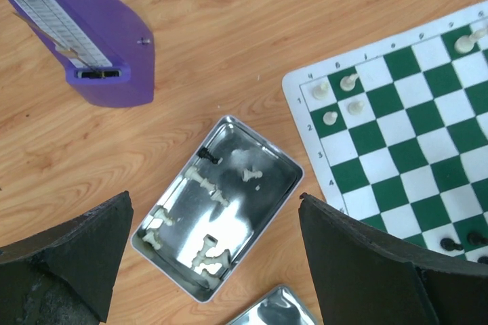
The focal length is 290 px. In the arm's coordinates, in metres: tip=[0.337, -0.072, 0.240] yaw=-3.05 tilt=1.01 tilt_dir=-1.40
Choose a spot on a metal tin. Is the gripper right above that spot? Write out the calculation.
Metal tin: at (231, 219)
Spot straight below the gripper: (239, 199)
Offset right in the picture: about -0.009 m
Offset up in the picture: about -0.025 m
Picture right, in the arm's axes = (cos(yaw), sin(yaw)) = (cos(-3.05), sin(-3.05)) = (-0.996, -0.091)
Picture up, in the arm's axes = (-sin(yaw), cos(yaw)) = (0.091, -0.996)
Move = offset right * picture right + offset up * picture up = -0.009 * (-0.996, -0.091) + (-0.025) * (0.091, -0.996) = (0.007, 0.026) m
Target = tip + move = (0.337, -0.072) + (0.007, 0.026) = (0.344, -0.046) m
Distance to move = sqrt(0.007^2 + 0.026^2) = 0.027 m
Lined up (within 0.02 m)? 0.027 >= 0.02, so no
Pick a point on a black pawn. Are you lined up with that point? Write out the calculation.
Black pawn: at (449, 245)
Spot straight below the gripper: (239, 199)
Offset right in the picture: about 0.247 m
Offset up in the picture: about -0.052 m
Picture right, in the arm's axes = (cos(yaw), sin(yaw)) = (cos(-3.05), sin(-3.05)) = (-0.996, -0.091)
Picture up, in the arm's axes = (-sin(yaw), cos(yaw)) = (0.091, -0.996)
Move = offset right * picture right + offset up * picture up = 0.247 * (-0.996, -0.091) + (-0.052) * (0.091, -0.996) = (-0.251, 0.029) m
Target = tip + move = (0.337, -0.072) + (-0.251, 0.029) = (0.086, -0.043) m
Distance to move = sqrt((-0.251)^2 + 0.029^2) = 0.253 m
Lined up (within 0.02 m)? 0.253 >= 0.02, so no
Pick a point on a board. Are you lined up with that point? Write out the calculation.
Board: at (405, 157)
Spot straight below the gripper: (239, 199)
Offset right in the picture: about 0.205 m
Offset up in the picture: about 0.053 m
Picture right, in the arm's axes = (cos(yaw), sin(yaw)) = (cos(-3.05), sin(-3.05)) = (-0.996, -0.091)
Picture up, in the arm's axes = (-sin(yaw), cos(yaw)) = (0.091, -0.996)
Move = offset right * picture right + offset up * picture up = 0.205 * (-0.996, -0.091) + 0.053 * (0.091, -0.996) = (-0.199, -0.071) m
Target = tip + move = (0.337, -0.072) + (-0.199, -0.071) = (0.138, -0.143) m
Distance to move = sqrt((-0.199)^2 + (-0.071)^2) = 0.211 m
Lined up (within 0.02 m)? 0.211 >= 0.02, so no
